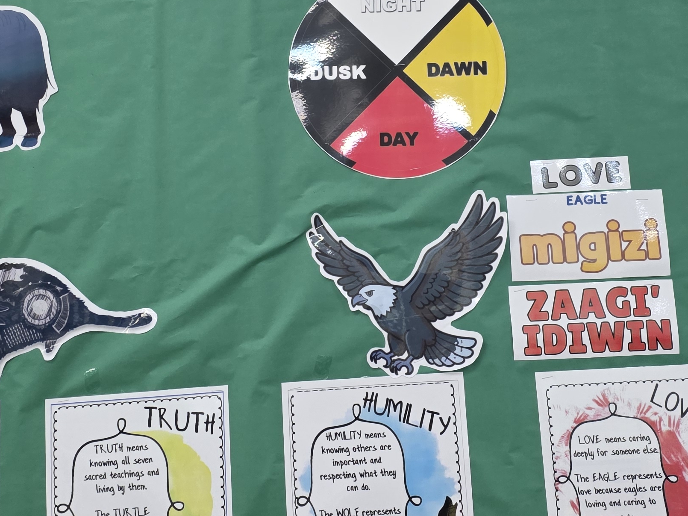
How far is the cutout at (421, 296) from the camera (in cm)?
134.9
